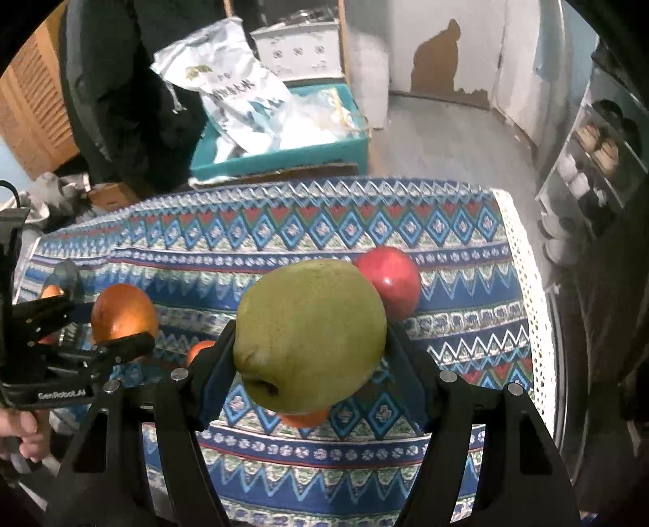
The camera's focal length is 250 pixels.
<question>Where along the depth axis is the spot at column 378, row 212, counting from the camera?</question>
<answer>approximately 29.8 cm</answer>
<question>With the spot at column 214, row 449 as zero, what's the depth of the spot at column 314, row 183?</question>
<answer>approximately 13.2 cm</answer>
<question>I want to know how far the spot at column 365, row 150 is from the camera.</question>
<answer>approximately 42.8 cm</answer>
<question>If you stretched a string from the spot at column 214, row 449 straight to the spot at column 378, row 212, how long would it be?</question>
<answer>approximately 32.5 cm</answer>
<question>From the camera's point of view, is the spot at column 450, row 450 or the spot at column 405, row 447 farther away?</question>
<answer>the spot at column 405, row 447</answer>
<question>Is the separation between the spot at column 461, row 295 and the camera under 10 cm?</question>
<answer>no</answer>
